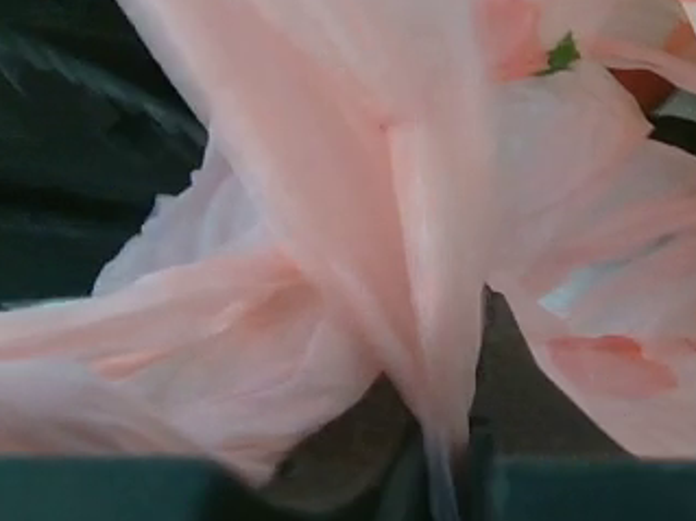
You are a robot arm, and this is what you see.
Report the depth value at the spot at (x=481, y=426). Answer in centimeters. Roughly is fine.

about 9 cm

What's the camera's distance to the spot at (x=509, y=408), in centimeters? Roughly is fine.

about 9 cm

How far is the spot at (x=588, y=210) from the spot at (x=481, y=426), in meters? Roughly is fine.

about 0.09 m

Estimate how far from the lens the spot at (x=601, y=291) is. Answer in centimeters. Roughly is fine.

about 17 cm

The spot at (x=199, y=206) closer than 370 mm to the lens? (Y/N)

Y

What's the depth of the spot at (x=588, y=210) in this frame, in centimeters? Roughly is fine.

about 17 cm

